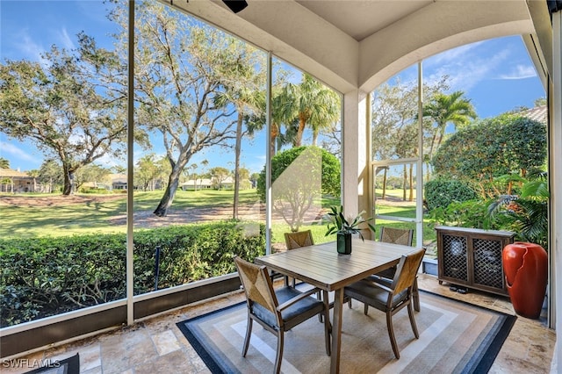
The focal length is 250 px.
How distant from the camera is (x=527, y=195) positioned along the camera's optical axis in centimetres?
285

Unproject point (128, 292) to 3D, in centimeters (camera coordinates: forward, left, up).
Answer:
(271, 163, -113)

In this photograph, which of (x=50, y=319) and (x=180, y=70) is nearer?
(x=50, y=319)

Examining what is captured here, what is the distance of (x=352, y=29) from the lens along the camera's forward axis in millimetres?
4438

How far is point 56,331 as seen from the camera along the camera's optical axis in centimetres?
237

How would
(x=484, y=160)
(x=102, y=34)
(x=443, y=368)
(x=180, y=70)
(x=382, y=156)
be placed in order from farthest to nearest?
(x=382, y=156)
(x=484, y=160)
(x=180, y=70)
(x=102, y=34)
(x=443, y=368)

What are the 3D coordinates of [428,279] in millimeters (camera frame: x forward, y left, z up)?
(3994, -2334, -1461)

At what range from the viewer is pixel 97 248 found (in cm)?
265

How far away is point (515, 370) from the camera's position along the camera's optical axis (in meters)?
2.02

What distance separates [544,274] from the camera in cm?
275

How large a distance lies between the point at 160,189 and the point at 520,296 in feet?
14.1

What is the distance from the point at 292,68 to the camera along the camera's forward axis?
13.8 ft

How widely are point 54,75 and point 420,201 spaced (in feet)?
16.7

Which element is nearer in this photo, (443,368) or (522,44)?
(443,368)

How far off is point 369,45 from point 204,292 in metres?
4.92

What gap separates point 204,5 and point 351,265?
10.9ft

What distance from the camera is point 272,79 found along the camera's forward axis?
3920 mm

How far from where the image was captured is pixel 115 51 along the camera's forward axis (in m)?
2.72

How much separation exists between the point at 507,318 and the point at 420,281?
1.19 meters

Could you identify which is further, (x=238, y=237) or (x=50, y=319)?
(x=238, y=237)

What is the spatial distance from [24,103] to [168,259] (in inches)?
81.3

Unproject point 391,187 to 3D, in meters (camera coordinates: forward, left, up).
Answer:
(4.75, -2.07, -0.01)

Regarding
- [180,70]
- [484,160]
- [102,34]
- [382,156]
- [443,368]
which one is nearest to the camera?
[443,368]
